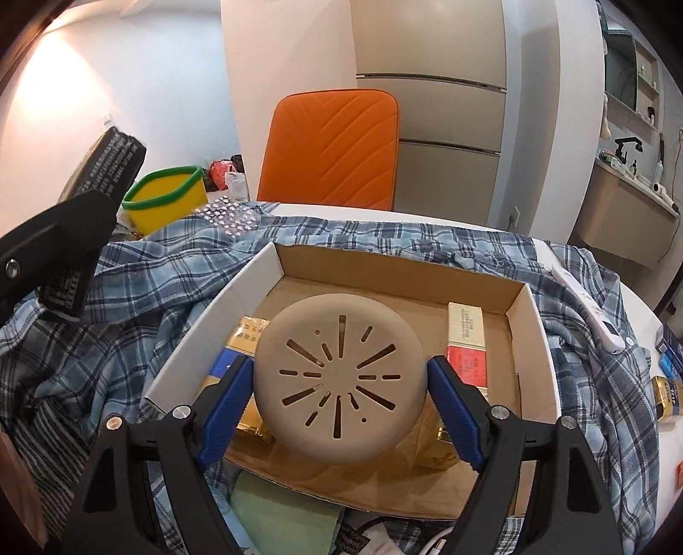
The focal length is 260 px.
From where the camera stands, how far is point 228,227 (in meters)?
0.324

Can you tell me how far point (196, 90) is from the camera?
6.396 feet

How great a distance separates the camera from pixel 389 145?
0.432m

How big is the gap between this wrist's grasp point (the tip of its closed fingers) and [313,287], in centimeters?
13.1

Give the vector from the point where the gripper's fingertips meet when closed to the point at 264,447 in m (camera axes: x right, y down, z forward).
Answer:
(-0.049, 0.064, 0.009)

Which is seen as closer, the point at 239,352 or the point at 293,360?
the point at 293,360

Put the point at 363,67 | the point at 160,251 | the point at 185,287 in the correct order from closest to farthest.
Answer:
the point at 185,287 → the point at 160,251 → the point at 363,67

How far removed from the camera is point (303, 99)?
0.486 m

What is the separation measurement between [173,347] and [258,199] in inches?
22.18

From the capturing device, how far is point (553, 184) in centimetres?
74.7

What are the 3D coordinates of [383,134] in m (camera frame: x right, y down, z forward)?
(0.078, -0.287, 0.428)

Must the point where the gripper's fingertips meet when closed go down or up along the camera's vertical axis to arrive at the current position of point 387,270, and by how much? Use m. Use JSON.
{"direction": "up", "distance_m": 0.052}

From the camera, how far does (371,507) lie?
0.357ft

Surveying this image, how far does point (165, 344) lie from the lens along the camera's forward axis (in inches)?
7.32

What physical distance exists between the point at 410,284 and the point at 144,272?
0.262 meters

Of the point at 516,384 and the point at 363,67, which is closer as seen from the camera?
the point at 516,384

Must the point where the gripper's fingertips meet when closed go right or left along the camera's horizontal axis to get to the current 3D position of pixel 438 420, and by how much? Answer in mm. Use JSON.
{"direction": "right", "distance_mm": 45}

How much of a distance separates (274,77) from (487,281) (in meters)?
1.603

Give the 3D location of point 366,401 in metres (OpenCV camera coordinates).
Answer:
(0.010, 0.045, 0.097)

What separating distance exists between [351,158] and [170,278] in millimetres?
413

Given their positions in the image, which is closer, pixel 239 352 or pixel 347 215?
pixel 239 352

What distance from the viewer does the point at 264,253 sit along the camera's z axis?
23.2 cm

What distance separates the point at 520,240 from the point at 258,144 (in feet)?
5.415

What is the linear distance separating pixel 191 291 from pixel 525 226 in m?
1.292

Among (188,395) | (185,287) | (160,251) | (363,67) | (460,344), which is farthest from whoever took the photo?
(363,67)

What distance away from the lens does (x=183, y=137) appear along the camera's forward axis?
6.971 feet

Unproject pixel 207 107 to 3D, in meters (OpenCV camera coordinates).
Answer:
(-1.546, -2.085, 2.209)
